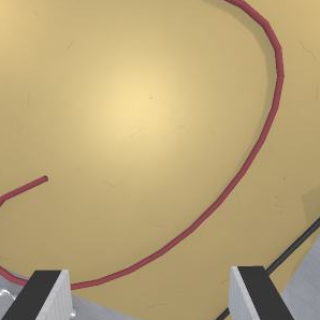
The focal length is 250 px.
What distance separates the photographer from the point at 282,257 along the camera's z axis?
0.525 feet

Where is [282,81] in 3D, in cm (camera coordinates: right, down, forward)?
(6.8, -4.3, 13.3)

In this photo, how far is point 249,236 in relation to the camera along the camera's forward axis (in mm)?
160

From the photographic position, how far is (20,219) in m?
0.160

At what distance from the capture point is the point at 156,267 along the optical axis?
0.167m

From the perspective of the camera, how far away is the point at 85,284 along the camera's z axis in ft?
0.547

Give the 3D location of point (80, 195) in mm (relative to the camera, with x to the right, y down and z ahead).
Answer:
(-49, 21, 155)

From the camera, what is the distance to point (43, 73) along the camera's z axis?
5.45 inches

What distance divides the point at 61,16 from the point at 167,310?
0.195 meters

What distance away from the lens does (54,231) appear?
162 millimetres

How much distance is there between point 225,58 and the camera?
0.134 metres

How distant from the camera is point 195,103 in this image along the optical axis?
5.53 inches

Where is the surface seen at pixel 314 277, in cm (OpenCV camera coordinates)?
(10.4, 7.9, 16.7)
